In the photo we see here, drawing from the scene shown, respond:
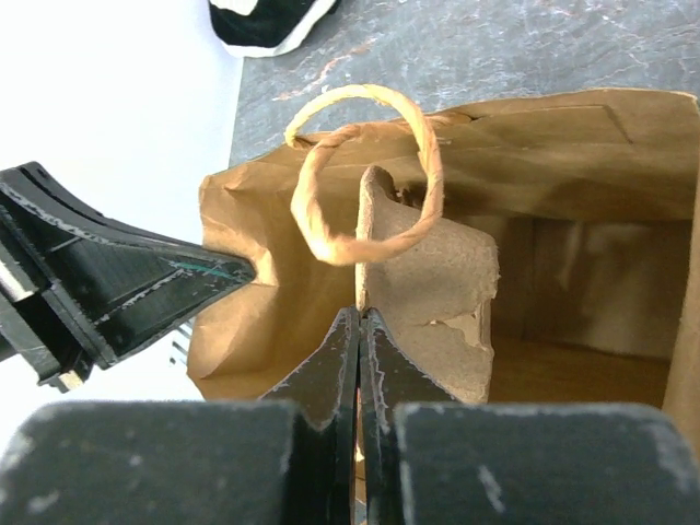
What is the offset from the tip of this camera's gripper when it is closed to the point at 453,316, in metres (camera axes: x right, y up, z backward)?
(0.033, -0.002, -0.017)

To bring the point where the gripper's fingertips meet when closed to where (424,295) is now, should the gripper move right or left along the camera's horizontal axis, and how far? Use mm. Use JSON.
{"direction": "right", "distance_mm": 22}

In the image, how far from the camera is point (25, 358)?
0.668 feet

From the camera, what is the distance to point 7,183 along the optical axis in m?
0.198

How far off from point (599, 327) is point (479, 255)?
0.239m

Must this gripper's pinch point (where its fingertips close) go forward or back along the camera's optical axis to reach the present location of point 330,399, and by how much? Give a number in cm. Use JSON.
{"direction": "back", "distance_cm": 7.3}

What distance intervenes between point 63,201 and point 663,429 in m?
0.251

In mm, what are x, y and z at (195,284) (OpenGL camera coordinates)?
(-79, -12, -246)

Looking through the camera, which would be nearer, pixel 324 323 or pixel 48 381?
pixel 48 381

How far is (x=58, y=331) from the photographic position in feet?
0.713

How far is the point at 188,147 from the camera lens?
748 mm

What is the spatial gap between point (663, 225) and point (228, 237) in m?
0.293

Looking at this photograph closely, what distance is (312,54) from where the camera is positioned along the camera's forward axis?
0.586 m

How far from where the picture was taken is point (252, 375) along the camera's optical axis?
26.5 cm

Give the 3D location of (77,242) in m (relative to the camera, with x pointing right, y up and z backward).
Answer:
(-0.124, 0.009, -0.218)

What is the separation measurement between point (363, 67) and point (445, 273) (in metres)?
0.427

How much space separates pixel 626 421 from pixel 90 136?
0.741 m

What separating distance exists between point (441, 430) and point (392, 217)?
12.6cm

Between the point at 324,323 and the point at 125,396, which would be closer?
the point at 324,323

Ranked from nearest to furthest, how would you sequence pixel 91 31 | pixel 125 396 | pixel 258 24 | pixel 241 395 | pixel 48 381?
1. pixel 48 381
2. pixel 241 395
3. pixel 258 24
4. pixel 91 31
5. pixel 125 396

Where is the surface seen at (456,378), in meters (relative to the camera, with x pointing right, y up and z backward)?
(0.038, -0.041, -0.164)

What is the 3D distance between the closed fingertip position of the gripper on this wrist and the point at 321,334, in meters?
0.156

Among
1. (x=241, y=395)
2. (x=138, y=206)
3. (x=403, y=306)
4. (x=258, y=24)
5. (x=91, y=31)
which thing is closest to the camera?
(x=403, y=306)

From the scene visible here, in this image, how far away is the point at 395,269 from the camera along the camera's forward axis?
6.02 inches

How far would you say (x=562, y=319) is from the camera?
37.0cm

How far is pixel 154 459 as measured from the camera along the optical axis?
0.031 meters

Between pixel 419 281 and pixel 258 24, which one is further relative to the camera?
pixel 258 24
